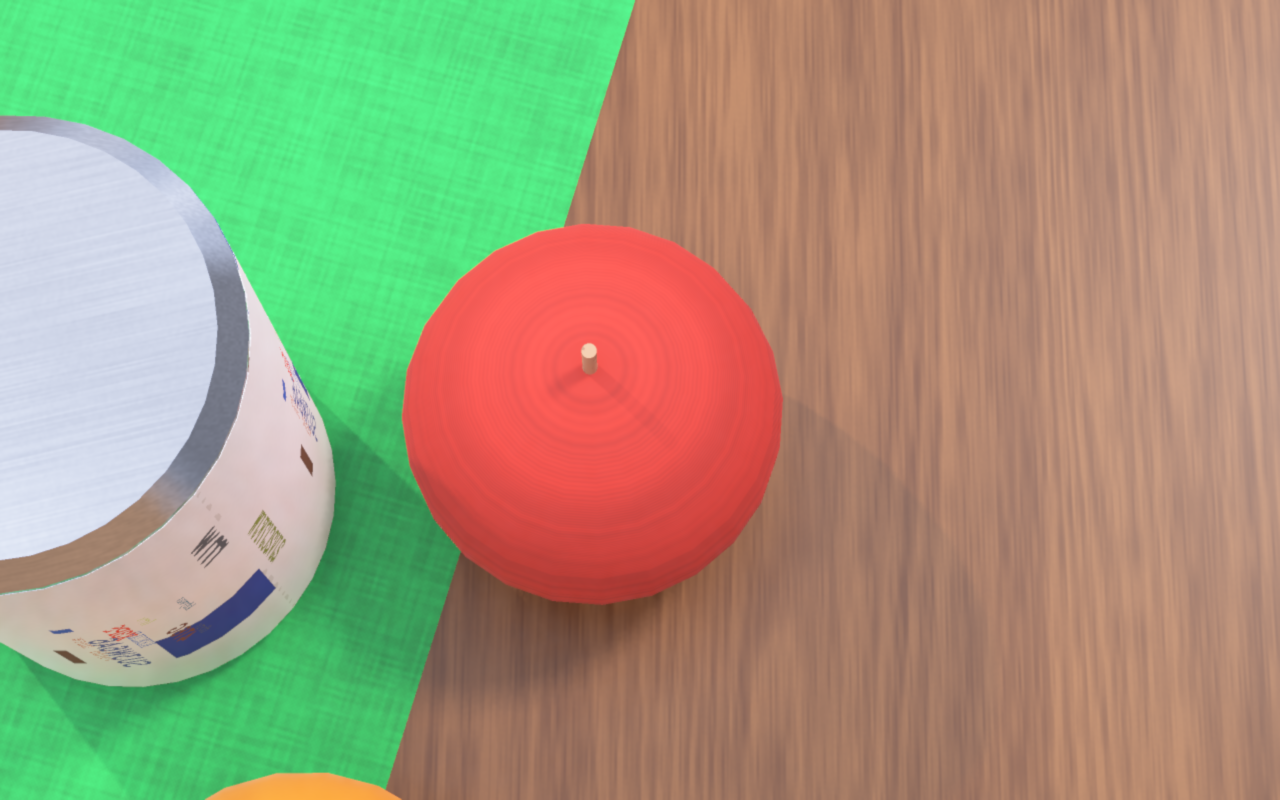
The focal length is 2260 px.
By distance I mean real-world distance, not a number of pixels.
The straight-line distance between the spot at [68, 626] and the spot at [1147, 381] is 21 cm.
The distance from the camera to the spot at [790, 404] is 44 cm.
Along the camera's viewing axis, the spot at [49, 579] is 33 cm out.
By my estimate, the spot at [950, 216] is 45 cm from the camera.
